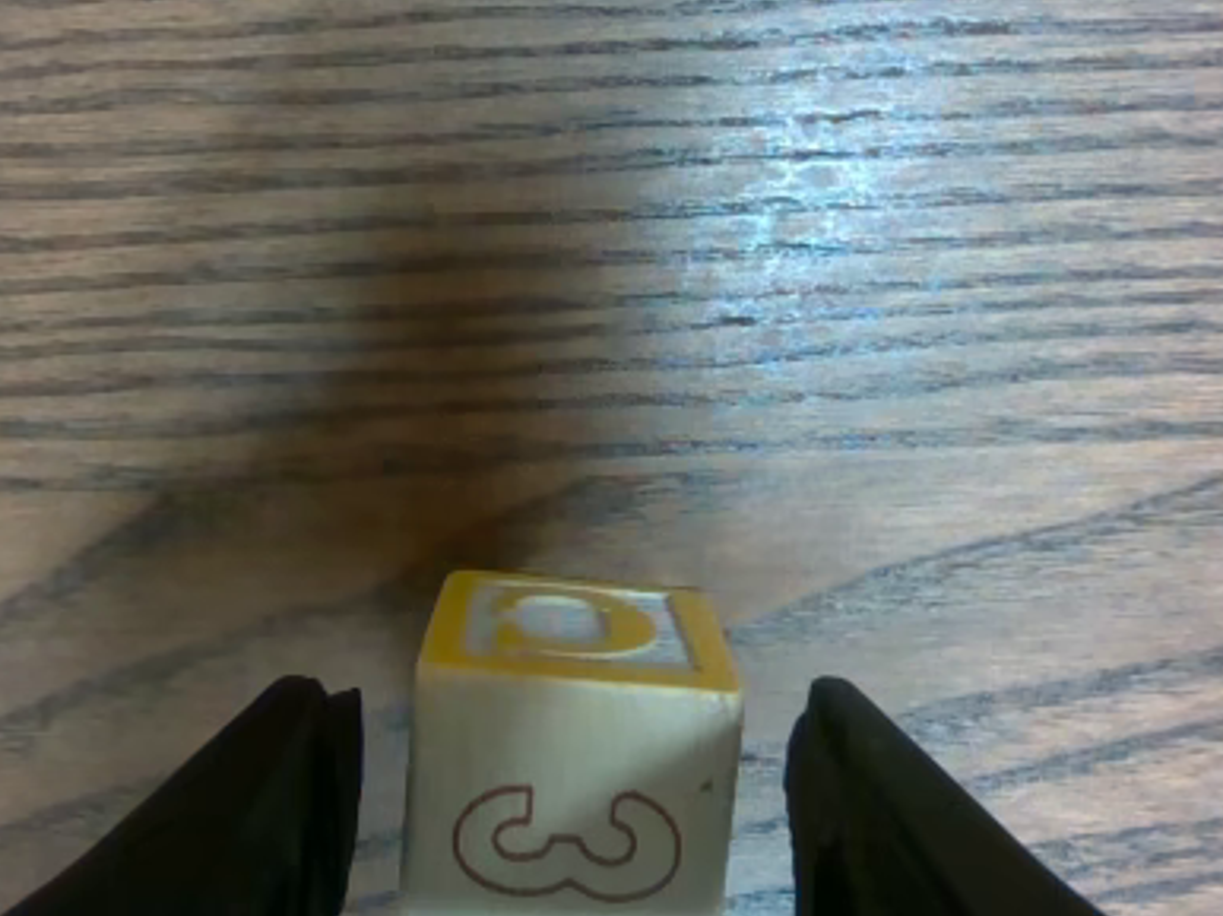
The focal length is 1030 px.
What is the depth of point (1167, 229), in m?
0.113
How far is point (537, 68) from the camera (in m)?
0.115
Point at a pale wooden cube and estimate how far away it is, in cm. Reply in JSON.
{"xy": [575, 736], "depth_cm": 8.4}
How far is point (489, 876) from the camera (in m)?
0.084
